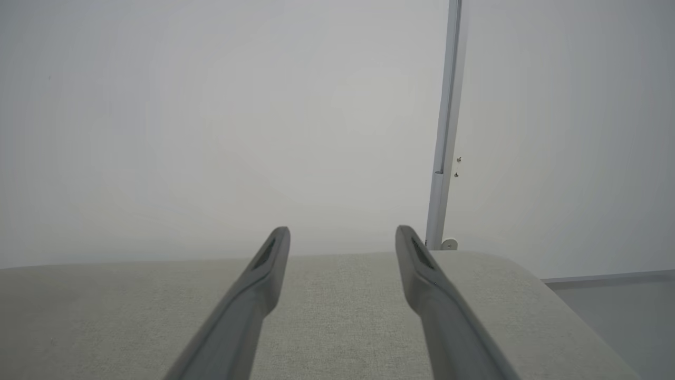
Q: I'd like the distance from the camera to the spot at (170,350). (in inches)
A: 11.5 inches
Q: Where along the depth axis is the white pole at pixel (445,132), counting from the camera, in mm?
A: 600 millimeters
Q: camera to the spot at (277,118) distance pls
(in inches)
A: 21.1 inches
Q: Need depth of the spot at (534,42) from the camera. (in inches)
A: 21.8 inches
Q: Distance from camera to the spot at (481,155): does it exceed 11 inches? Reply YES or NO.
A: YES
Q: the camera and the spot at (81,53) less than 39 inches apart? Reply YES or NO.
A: YES
